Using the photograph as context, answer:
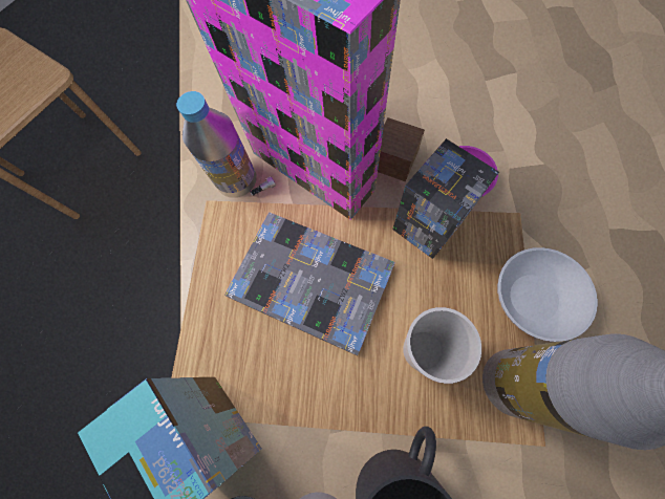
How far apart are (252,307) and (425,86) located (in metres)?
0.43

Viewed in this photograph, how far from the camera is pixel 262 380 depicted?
446 mm

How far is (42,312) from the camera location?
4.735 ft

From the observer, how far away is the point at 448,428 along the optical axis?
1.376ft

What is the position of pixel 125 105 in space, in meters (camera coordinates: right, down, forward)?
(-1.000, -0.697, 1.757)

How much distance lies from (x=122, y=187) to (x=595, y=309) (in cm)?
174.9

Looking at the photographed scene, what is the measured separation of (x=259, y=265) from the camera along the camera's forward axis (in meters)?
0.48

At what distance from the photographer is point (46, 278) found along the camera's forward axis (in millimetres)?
1489

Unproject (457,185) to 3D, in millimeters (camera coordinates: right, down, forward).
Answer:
(130, -67, 378)

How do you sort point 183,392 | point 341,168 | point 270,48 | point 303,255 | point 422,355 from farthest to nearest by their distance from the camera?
point 303,255
point 422,355
point 341,168
point 183,392
point 270,48

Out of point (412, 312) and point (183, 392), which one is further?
point (412, 312)

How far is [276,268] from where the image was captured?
475mm

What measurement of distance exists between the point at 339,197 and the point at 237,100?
0.17 metres

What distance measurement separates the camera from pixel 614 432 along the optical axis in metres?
0.24

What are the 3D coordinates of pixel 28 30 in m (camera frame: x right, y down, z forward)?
(-1.628, -1.173, 1.949)

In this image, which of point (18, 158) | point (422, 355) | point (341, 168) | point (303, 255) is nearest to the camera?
point (341, 168)

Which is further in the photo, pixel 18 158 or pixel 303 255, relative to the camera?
pixel 18 158

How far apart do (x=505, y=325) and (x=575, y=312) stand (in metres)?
0.08

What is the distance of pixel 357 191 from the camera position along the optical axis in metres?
0.45

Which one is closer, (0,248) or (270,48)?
(270,48)

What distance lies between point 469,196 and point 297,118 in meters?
0.19

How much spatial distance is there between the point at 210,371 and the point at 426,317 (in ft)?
0.89

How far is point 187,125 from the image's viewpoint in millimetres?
406
